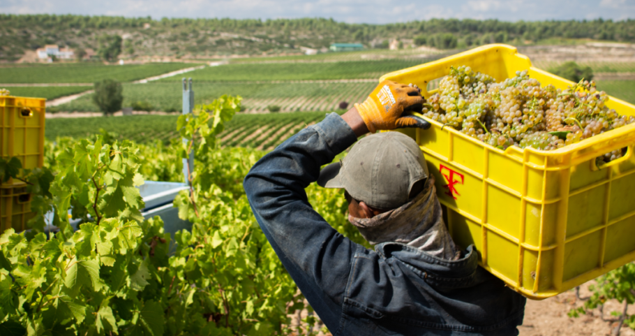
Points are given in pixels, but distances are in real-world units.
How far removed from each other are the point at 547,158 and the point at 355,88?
65.9 metres

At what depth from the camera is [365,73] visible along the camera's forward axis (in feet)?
255

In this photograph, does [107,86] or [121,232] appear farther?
[107,86]

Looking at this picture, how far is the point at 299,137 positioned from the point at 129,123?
1815 inches

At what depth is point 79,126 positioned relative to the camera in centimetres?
4544

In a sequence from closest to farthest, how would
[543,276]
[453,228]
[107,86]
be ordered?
[543,276] → [453,228] → [107,86]

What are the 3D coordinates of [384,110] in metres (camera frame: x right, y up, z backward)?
(0.21, 0.18, -1.46)

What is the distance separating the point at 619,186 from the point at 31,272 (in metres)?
1.78

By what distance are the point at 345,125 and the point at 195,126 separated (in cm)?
122

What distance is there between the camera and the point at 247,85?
243ft

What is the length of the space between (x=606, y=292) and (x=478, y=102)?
3.73 meters

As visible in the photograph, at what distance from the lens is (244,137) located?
36.1 metres

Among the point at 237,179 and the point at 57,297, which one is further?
the point at 237,179

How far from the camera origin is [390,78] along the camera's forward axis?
171 centimetres

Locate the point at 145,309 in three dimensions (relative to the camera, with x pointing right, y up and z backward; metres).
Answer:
(-0.61, -0.50, -1.62)

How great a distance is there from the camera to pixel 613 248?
1486mm

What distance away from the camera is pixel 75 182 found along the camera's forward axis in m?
1.65

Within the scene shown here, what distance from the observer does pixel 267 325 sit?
2.41 meters

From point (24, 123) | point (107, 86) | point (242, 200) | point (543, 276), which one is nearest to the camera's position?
point (543, 276)

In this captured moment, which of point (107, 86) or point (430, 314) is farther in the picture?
point (107, 86)

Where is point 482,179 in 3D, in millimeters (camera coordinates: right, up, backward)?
(486, -33, -1361)

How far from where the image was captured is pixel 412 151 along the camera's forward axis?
1.35 metres

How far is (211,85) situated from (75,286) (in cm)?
7478
